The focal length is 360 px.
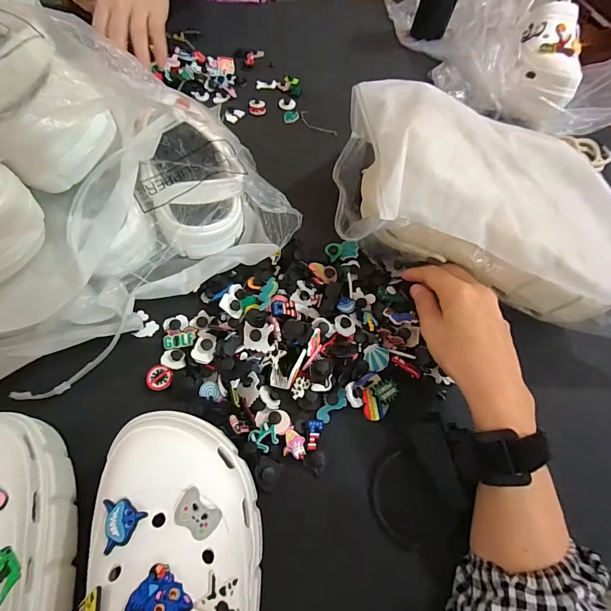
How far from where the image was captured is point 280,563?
0.293 m

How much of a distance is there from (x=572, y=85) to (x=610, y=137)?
0.128 metres

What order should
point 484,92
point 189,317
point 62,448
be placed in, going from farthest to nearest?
1. point 484,92
2. point 189,317
3. point 62,448

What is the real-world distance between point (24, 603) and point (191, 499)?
4.41 inches

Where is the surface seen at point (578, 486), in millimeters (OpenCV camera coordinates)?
(266, 178, 389)

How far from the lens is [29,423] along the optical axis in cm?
26.2

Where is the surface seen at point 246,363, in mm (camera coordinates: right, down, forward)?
(-59, 55, 341)

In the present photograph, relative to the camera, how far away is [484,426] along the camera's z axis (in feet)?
0.916

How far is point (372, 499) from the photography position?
321 millimetres

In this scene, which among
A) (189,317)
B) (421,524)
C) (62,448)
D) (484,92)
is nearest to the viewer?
(62,448)

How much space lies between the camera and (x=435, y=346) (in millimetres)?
308

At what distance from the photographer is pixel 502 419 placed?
27.3 centimetres

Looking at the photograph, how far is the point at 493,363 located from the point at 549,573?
0.453 ft

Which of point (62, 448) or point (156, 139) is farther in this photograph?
point (156, 139)

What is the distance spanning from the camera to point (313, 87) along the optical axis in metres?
0.584

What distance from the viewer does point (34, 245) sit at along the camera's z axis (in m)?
0.270

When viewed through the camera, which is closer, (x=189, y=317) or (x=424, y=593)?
(x=424, y=593)

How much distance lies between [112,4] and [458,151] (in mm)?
414

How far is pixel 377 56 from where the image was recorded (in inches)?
25.68

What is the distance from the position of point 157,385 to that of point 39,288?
13.1 centimetres

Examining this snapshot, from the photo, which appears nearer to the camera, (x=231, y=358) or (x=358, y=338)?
(x=231, y=358)

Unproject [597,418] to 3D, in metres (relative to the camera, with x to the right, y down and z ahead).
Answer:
(0.291, 0.113, 0.398)

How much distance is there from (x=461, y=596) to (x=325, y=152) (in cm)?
50.9
